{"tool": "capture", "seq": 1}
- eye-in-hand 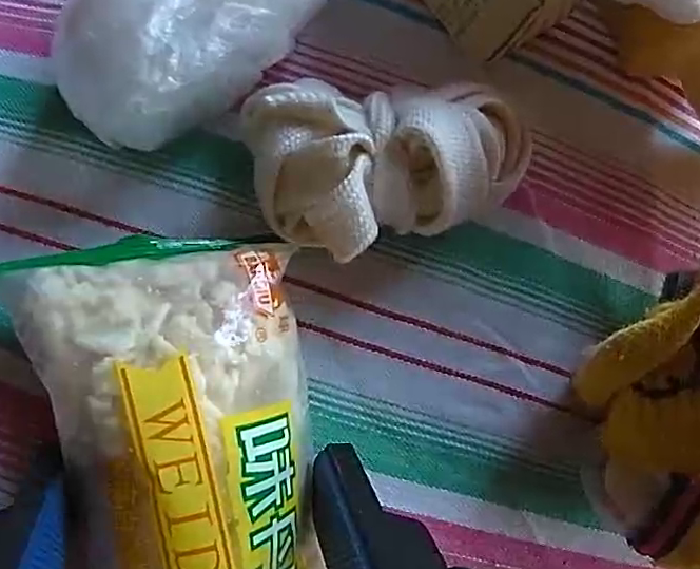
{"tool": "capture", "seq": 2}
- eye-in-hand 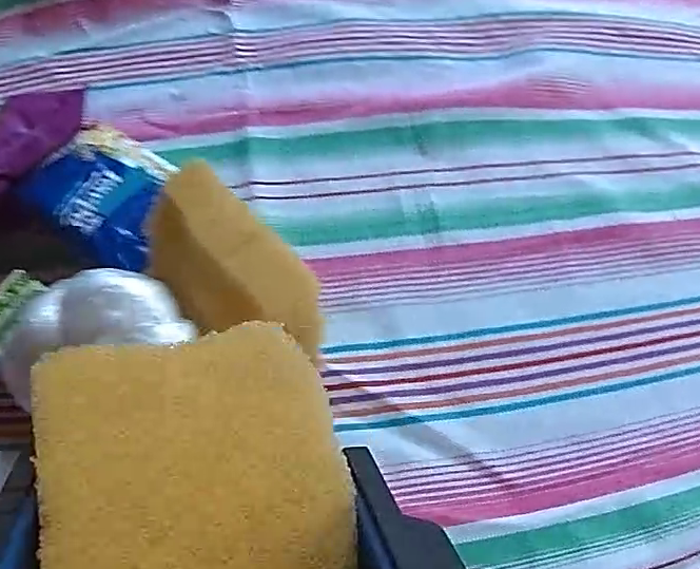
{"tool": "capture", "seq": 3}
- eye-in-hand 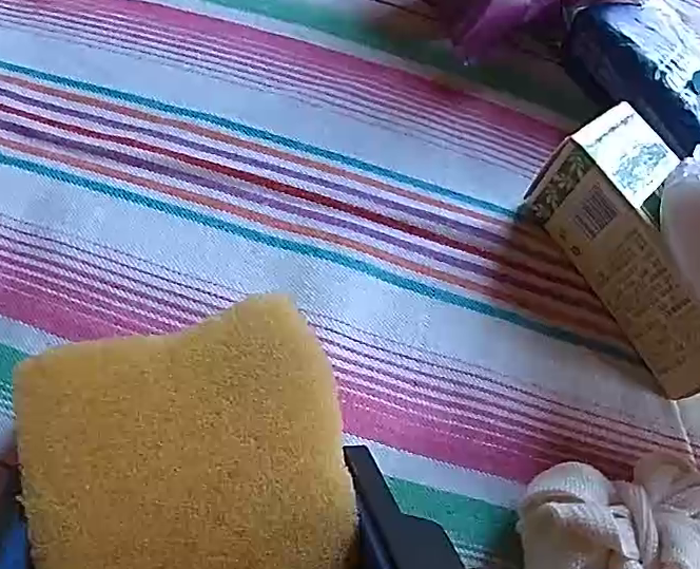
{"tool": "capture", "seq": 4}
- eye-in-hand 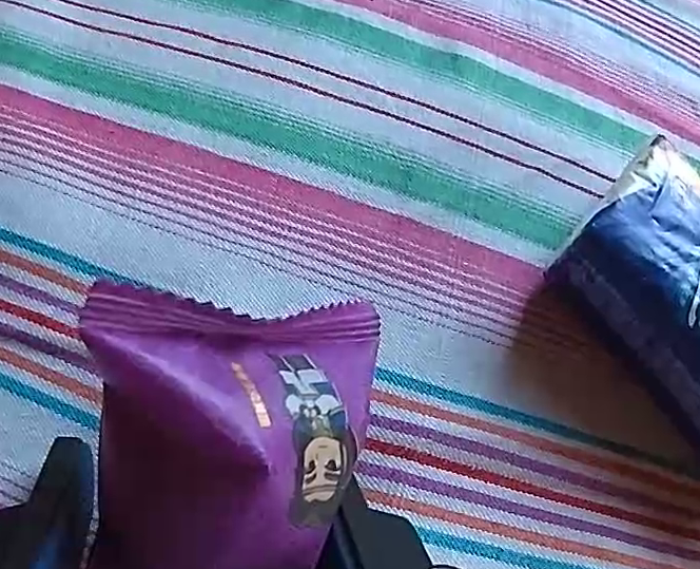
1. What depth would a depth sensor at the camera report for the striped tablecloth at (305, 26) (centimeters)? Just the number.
17.7
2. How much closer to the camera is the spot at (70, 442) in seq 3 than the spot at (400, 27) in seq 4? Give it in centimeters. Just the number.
9.2
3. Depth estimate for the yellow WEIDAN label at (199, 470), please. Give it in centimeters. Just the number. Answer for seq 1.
9.9
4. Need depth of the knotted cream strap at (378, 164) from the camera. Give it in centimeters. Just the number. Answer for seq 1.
11.9
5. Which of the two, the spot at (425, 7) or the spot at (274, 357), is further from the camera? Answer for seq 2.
spot at (425, 7)
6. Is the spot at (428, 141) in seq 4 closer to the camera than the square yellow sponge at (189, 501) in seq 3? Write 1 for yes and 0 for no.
0
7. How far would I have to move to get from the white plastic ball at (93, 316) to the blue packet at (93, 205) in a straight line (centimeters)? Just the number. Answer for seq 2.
8.4
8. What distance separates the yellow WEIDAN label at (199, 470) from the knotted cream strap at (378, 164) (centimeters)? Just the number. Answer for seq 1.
6.3
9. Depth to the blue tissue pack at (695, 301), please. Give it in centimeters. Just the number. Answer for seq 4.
13.3
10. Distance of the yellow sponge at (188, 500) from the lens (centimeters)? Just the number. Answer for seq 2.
9.1
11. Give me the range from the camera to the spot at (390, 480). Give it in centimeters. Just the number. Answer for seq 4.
12.6
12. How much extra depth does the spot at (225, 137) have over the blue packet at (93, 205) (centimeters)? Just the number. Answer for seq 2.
5.2
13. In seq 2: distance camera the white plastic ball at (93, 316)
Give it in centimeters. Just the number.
16.3
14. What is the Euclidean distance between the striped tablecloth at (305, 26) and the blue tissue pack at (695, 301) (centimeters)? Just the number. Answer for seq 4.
12.7
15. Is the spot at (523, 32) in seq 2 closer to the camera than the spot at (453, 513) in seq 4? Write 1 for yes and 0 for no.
0
